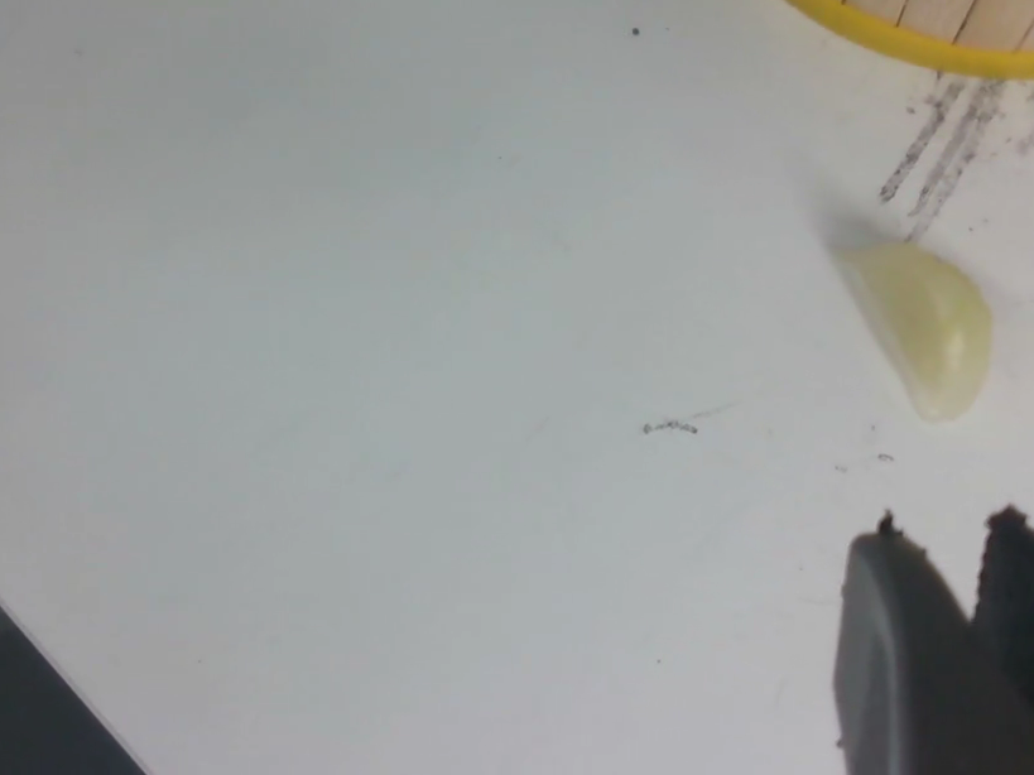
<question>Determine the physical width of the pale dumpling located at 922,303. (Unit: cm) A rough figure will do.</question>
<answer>3 cm.</answer>
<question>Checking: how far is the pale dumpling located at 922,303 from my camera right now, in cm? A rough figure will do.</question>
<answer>33 cm.</answer>
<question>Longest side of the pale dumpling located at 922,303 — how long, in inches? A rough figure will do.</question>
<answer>2 in.</answer>
